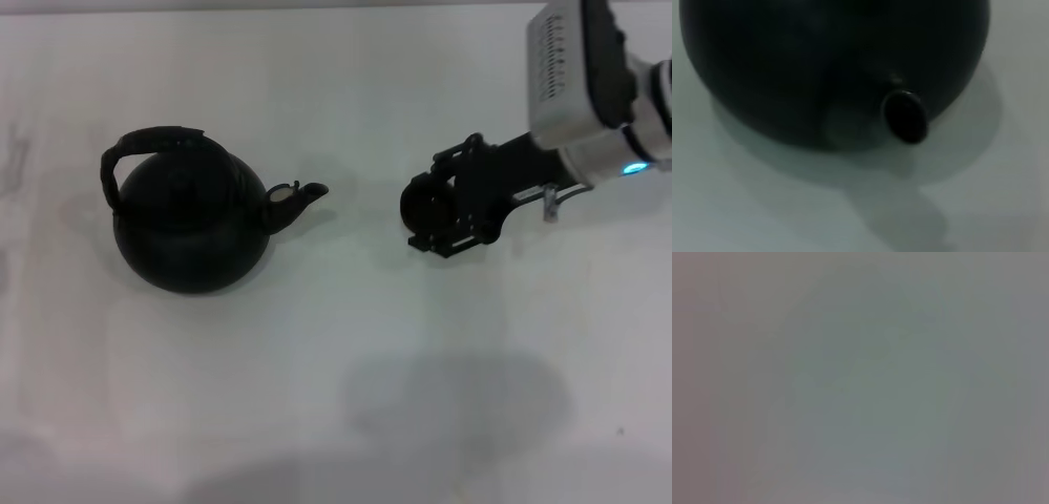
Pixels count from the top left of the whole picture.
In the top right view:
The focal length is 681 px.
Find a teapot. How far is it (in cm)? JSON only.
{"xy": [832, 18], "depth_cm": 25.1}
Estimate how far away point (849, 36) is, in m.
0.250
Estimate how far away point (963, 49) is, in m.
0.274
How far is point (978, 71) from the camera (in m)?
0.356
